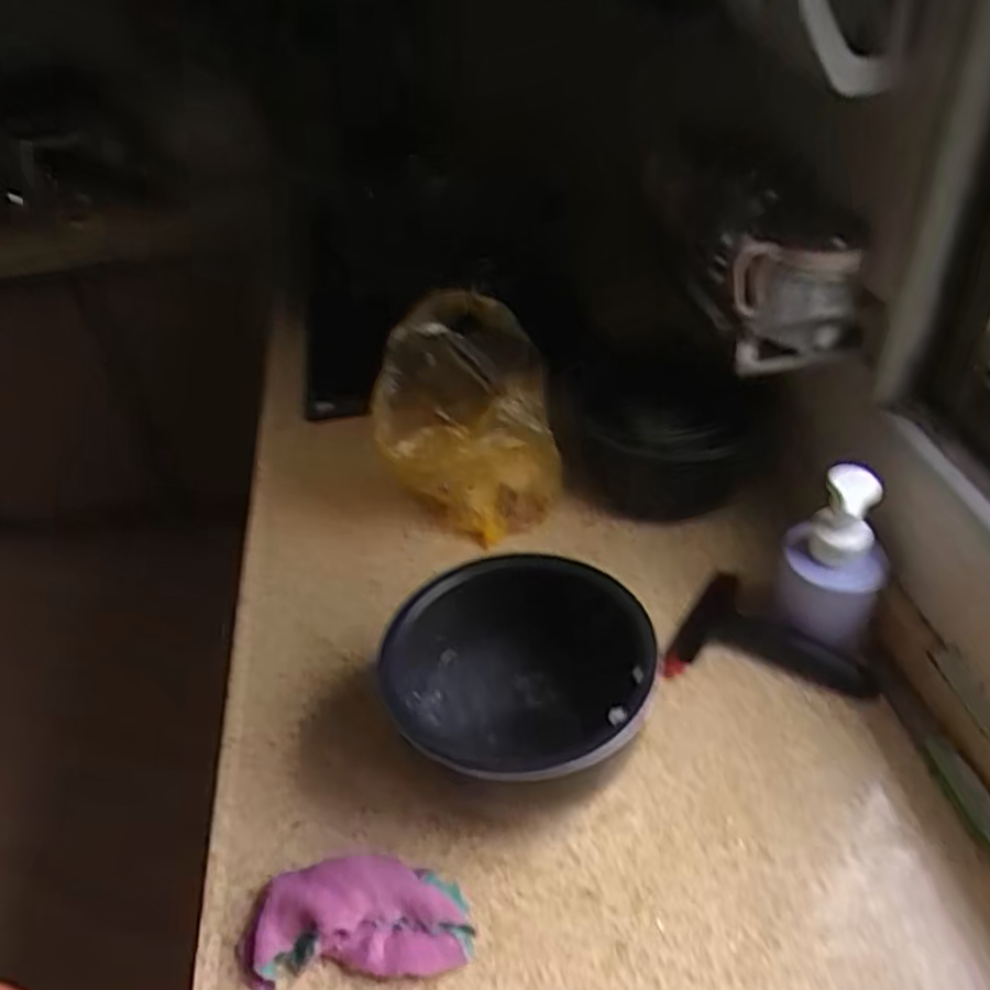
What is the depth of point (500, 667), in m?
0.59
